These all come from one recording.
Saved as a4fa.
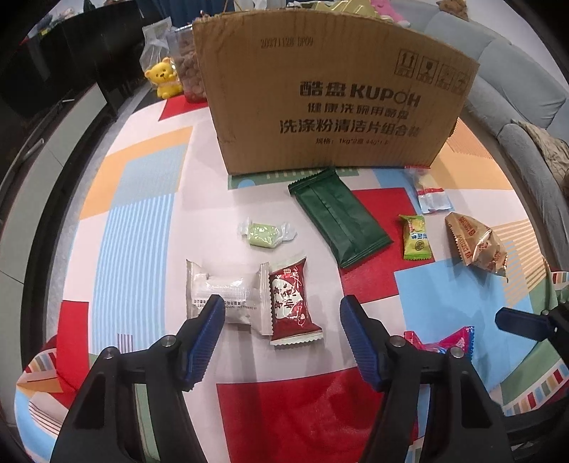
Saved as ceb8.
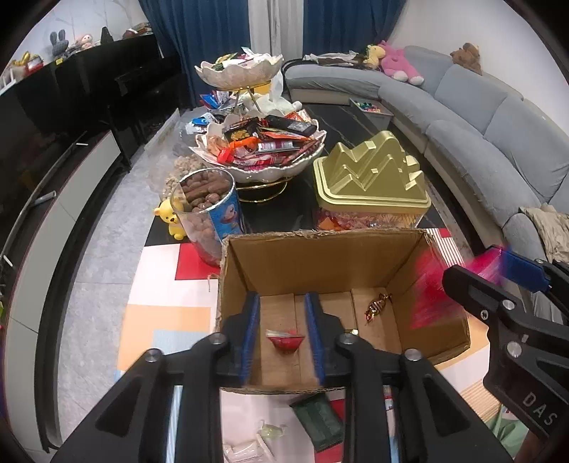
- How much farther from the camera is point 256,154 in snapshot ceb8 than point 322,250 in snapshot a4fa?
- 8.2 inches.
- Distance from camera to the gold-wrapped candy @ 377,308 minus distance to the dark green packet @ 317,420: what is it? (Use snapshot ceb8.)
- Approximately 3.2 inches.
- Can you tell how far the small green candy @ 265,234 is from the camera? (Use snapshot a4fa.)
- Approximately 6.9 inches.
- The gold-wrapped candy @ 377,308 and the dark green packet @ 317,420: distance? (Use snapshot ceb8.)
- Approximately 7.4 inches.
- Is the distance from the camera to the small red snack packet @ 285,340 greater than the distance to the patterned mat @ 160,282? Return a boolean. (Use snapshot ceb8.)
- False
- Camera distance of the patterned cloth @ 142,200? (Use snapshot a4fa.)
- Approximately 8.3 inches.
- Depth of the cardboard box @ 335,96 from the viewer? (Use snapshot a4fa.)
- Approximately 5.3 inches.
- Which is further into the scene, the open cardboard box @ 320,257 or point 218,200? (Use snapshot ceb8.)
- Point 218,200.
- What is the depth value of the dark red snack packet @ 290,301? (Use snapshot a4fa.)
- Approximately 5.6 inches.
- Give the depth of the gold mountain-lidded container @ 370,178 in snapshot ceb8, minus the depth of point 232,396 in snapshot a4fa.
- 6.9 inches.
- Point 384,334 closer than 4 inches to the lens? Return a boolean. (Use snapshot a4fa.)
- True
